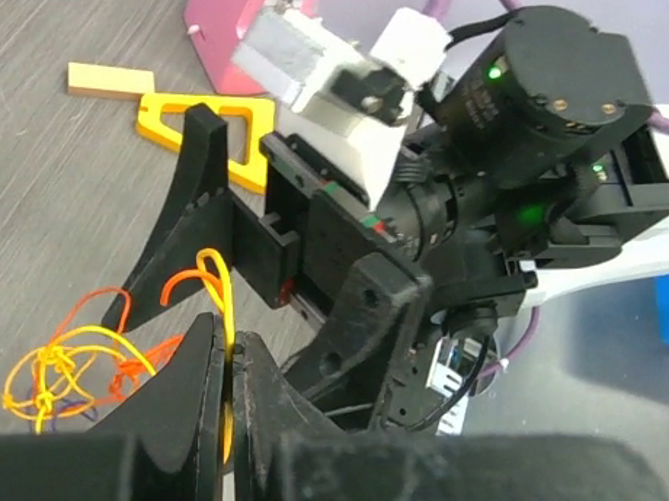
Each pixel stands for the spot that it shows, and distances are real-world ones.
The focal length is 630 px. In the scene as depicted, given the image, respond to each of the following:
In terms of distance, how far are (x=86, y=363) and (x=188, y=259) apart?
0.633 feet

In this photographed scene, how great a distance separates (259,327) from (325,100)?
0.338 meters

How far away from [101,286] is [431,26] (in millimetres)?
353

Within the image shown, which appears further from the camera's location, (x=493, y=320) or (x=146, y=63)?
(x=146, y=63)

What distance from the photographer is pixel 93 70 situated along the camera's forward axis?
0.530m

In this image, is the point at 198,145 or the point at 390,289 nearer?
the point at 390,289

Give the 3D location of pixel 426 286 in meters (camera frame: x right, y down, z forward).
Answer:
(0.031, 0.013, 0.223)

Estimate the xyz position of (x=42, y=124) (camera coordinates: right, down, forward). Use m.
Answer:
(-0.247, -0.108, 0.503)

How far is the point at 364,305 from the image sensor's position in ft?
0.744

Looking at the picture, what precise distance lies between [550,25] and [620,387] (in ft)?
1.717

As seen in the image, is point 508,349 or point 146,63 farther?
point 508,349

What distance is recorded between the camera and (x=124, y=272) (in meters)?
0.488

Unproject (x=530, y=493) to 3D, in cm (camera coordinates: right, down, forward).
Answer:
(1.0, 1.3, 3.4)

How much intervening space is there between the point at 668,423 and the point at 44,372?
62.0cm

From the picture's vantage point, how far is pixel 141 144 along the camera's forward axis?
0.540 meters

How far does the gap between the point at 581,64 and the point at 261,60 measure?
5.09 inches

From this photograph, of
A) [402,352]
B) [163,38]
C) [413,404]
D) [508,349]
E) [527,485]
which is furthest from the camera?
[508,349]

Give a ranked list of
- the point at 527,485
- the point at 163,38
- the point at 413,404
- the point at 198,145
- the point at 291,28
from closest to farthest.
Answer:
the point at 527,485 → the point at 291,28 → the point at 198,145 → the point at 413,404 → the point at 163,38

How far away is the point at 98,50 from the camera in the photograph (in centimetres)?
55.7

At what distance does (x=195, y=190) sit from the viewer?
0.284 m

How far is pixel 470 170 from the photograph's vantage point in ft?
0.951

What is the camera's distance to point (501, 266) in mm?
464

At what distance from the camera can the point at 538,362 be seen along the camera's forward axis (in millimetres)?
653
